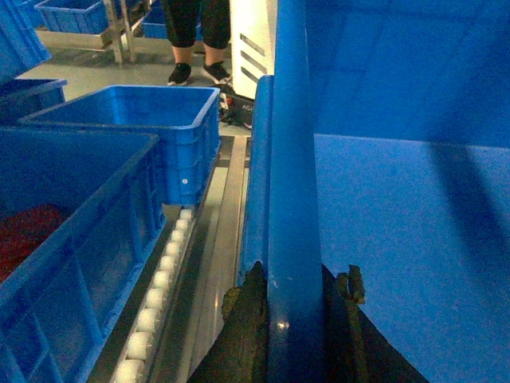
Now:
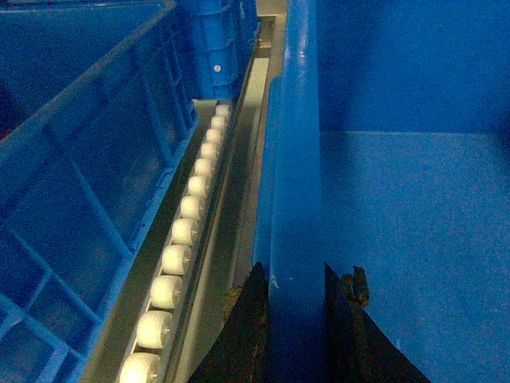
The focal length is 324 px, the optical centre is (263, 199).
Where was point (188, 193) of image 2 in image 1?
[153, 286]
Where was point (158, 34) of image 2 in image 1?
[144, 160]
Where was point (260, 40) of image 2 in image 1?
[221, 153]
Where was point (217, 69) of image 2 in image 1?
[185, 181]
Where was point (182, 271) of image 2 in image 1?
[144, 356]
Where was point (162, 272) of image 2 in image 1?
[126, 356]
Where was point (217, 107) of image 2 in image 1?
[182, 211]
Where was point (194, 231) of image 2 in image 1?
[157, 320]
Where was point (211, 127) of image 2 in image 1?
[176, 228]
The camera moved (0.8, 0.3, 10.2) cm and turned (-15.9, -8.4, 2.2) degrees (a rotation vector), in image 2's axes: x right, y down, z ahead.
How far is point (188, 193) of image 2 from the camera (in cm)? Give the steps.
In image 1: (153, 286)
Lens distortion: small
Without the rotation = (153, 286) rotated by (15.9, 8.4, -2.2) degrees = (208, 195)
Disparity in x = 208 - 188 = 20 px
Pixels from centre = 208 - 263 = -55 px
Depth = (focal length × move right - pixels from centre × move ahead) / disparity = (324 × 0.8 - (-55) × 10.2) / 20 = (259.2 - (-561)) / 20 = 820.2 / 20 = 41.0 cm
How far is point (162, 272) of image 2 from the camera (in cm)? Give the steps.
In image 1: (126, 356)
Lens distortion: small
Without the rotation = (126, 356) rotated by (15.9, 8.4, -2.2) degrees = (192, 255)
Disparity in x = 192 - 162 = 30 px
Pixels from centre = 192 - 263 = -71 px
Depth = (focal length × move right - pixels from centre × move ahead) / disparity = (324 × 0.8 - (-71) × 10.2) / 30 = (259.2 - (-724.2)) / 30 = 983.4 / 30 = 32.8 cm
